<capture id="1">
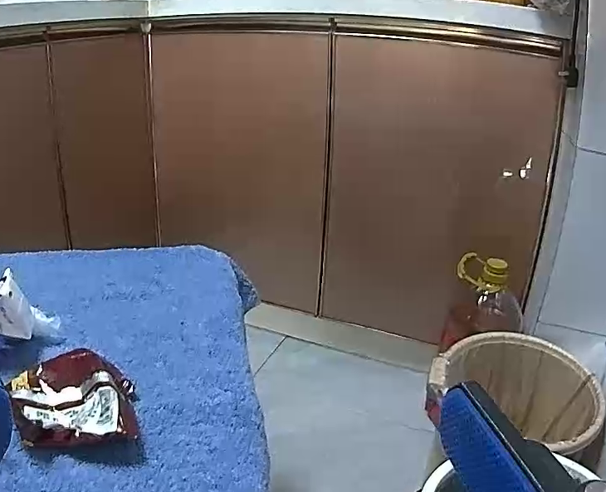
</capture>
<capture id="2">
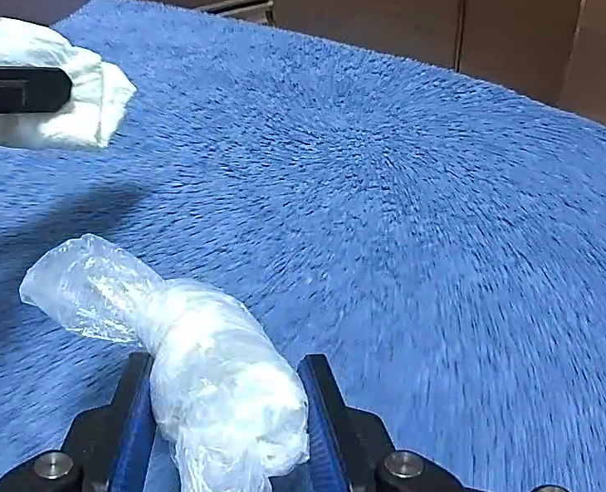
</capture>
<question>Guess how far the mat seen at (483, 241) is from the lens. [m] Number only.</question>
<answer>0.210</answer>
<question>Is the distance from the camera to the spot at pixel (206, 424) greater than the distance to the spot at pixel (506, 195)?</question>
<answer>no</answer>
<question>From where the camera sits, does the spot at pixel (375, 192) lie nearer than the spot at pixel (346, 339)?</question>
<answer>no</answer>
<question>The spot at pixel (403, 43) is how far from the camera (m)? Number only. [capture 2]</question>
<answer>0.644</answer>
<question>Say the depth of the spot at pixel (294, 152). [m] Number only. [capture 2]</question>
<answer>0.255</answer>
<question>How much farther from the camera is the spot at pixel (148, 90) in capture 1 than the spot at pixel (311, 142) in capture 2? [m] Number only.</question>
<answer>0.859</answer>
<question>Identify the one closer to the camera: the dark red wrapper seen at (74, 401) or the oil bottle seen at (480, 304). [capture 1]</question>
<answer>dark red wrapper</answer>
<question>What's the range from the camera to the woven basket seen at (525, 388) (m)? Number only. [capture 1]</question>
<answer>0.801</answer>
